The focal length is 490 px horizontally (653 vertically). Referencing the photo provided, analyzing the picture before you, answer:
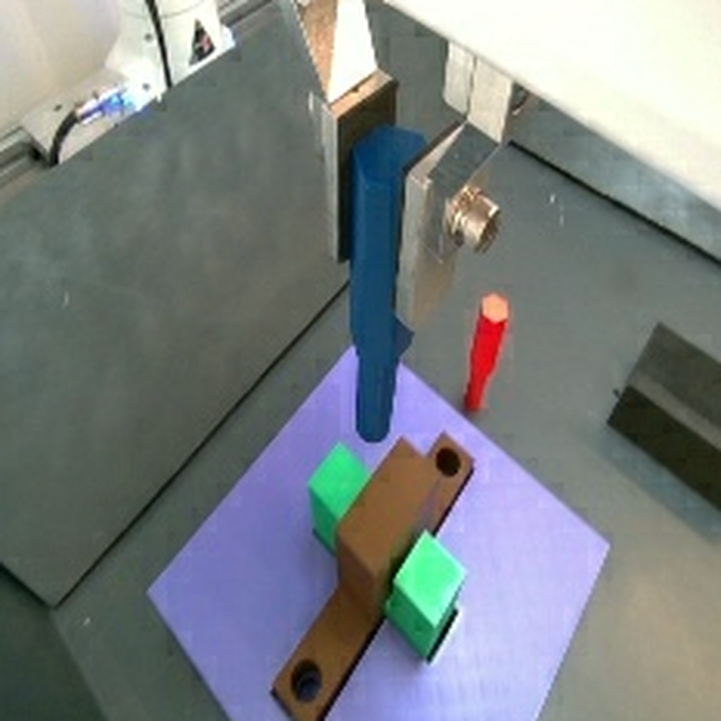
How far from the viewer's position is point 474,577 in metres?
0.332

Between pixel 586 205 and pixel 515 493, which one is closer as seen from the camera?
pixel 515 493

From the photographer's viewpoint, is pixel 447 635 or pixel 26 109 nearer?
pixel 447 635

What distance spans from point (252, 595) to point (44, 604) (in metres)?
0.183

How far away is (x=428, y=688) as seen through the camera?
299 mm

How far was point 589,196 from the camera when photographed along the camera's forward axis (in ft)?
1.996

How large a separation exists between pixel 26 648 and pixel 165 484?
0.128 m

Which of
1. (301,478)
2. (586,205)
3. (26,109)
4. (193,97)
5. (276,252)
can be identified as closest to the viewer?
(301,478)

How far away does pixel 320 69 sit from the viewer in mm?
127

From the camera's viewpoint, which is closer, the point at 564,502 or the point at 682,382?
the point at 564,502

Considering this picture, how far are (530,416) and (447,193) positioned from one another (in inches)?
14.61

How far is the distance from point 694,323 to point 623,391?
15.8 cm

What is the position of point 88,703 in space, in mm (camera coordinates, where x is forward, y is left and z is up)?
(336, 192, -182)

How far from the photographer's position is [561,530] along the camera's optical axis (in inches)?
13.64

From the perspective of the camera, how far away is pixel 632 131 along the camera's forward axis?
0.068 metres

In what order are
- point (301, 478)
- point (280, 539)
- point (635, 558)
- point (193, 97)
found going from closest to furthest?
point (280, 539)
point (301, 478)
point (635, 558)
point (193, 97)

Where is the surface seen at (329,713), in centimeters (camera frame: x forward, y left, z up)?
(30.1, 1.9, -16.6)

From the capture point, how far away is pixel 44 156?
667mm

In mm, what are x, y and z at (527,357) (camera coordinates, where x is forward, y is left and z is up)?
(489, -168, 2)

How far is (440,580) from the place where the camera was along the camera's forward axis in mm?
276

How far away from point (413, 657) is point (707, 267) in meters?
0.486

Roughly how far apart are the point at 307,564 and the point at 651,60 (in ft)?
1.028

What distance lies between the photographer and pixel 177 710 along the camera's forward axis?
13.44 inches
